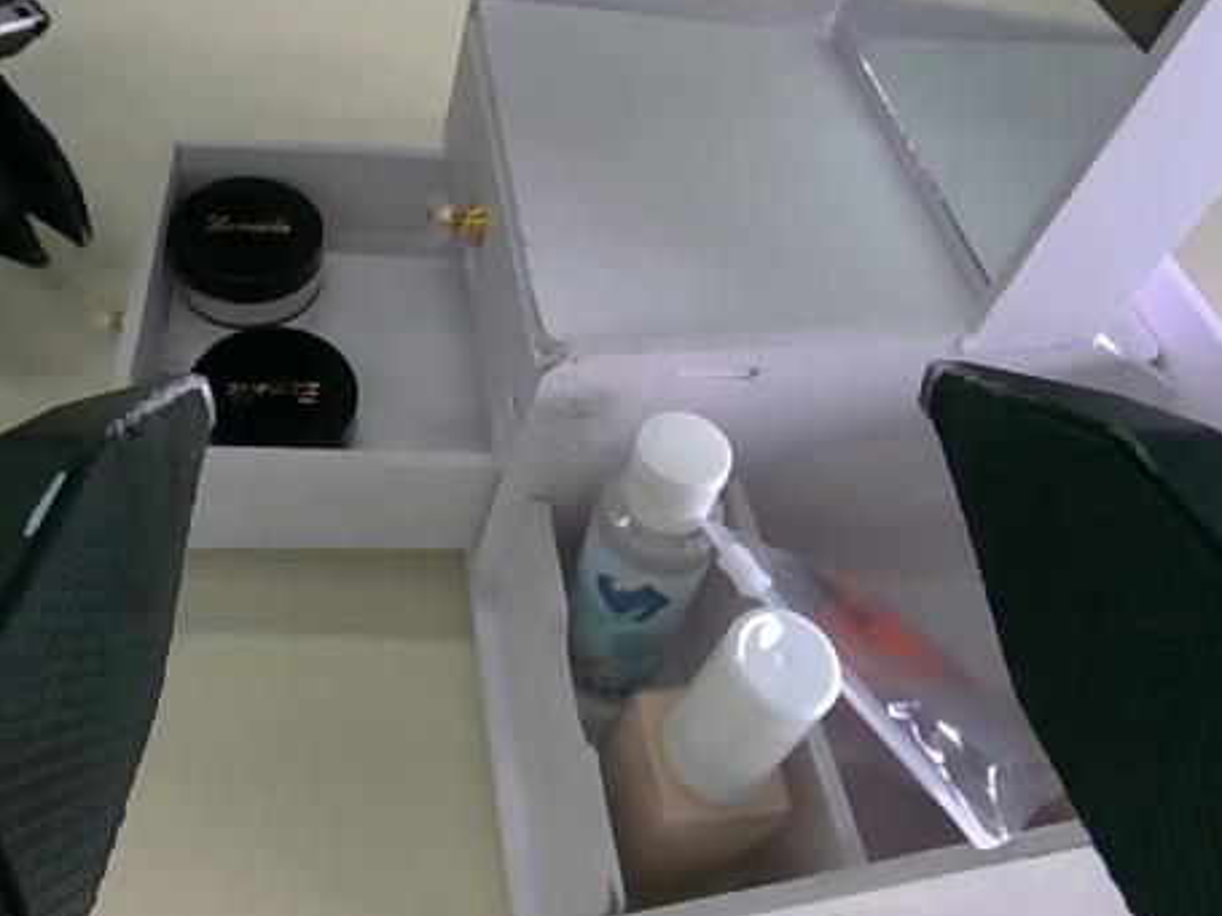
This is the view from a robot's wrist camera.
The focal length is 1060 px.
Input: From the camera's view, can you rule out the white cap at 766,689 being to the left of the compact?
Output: Yes
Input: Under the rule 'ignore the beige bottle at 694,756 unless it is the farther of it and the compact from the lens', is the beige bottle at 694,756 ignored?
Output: Yes
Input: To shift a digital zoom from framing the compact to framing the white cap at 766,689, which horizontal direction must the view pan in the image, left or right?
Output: Right
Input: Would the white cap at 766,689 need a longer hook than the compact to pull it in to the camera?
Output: No
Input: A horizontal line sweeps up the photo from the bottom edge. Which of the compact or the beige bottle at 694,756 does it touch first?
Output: The beige bottle
